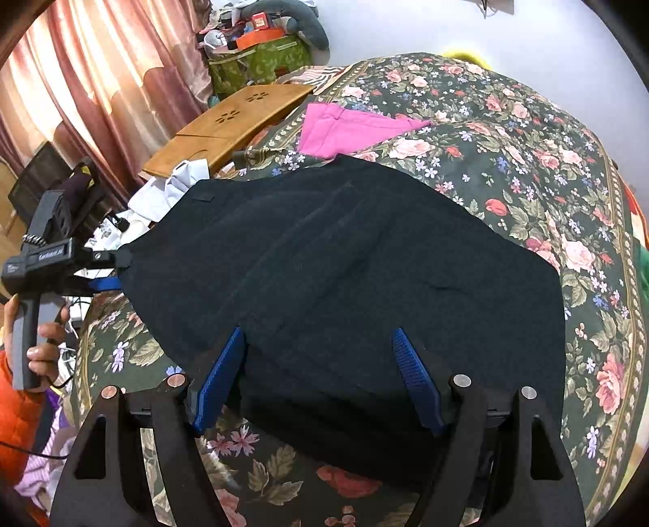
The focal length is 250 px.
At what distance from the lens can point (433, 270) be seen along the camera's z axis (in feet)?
0.482

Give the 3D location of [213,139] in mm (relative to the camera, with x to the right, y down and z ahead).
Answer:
(-270, -337, 549)

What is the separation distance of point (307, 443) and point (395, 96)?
0.638 meters

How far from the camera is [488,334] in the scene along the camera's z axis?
11.3 cm

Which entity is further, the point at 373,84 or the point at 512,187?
the point at 373,84

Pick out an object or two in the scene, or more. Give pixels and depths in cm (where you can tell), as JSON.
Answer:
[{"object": "wooden lap tray", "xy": [227, 126], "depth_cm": 57.2}, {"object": "pink garment", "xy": [345, 130], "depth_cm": 40.7}, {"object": "bedspread", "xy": [527, 183]}]

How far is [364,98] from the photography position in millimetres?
461

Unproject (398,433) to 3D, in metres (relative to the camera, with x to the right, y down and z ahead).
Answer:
(0.032, 0.065, 0.080)

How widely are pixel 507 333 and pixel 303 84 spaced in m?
0.935

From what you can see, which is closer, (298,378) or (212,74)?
(298,378)

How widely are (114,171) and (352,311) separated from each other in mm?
1701

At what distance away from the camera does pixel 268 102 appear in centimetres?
61.5

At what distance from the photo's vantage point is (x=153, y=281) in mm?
168

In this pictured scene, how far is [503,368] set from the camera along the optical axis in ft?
0.322

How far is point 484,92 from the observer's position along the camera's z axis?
39.2 cm

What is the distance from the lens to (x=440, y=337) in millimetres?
116

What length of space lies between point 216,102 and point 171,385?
1860mm

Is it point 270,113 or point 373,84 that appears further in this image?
point 270,113
